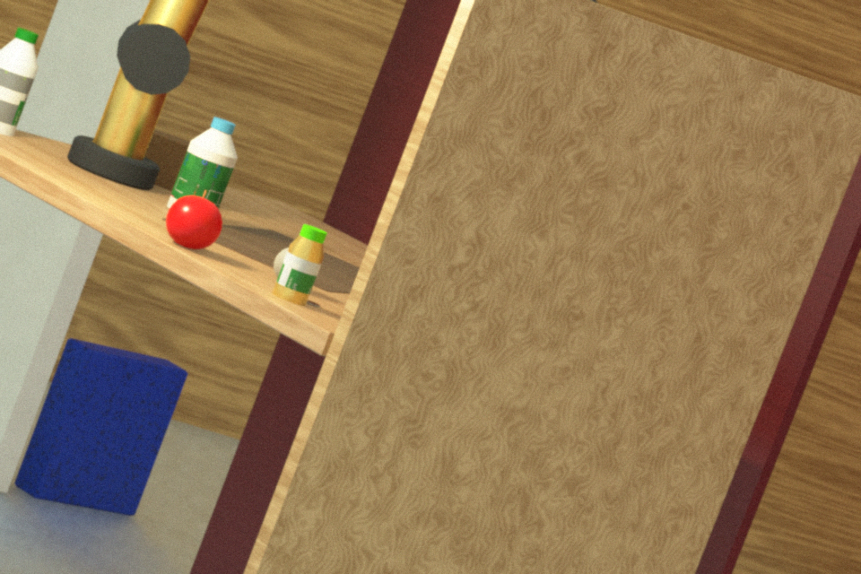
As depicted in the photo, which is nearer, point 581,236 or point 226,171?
point 581,236

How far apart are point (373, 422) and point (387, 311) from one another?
5.44 inches

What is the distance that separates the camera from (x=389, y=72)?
5434 millimetres

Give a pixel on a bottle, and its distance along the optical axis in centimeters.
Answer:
(16, 78), 491.2 centimeters

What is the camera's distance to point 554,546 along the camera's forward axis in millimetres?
4553

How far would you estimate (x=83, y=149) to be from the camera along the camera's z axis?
4876 millimetres

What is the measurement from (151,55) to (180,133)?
272.9cm

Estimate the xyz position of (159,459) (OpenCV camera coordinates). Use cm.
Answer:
(-53.3, 33.9, 723.2)

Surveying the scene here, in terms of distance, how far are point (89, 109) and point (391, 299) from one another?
7.237 ft

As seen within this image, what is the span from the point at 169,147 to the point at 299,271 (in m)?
0.695

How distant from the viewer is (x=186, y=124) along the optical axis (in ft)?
24.870

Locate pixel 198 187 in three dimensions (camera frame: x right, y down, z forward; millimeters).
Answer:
(-302, -129, 4790)

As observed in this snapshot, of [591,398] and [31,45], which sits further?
[31,45]

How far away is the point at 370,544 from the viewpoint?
4344 millimetres

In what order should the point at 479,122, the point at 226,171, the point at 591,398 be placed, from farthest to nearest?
1. the point at 226,171
2. the point at 591,398
3. the point at 479,122

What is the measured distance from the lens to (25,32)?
4.918 m

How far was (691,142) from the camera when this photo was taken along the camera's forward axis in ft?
14.665

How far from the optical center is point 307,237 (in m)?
4.365
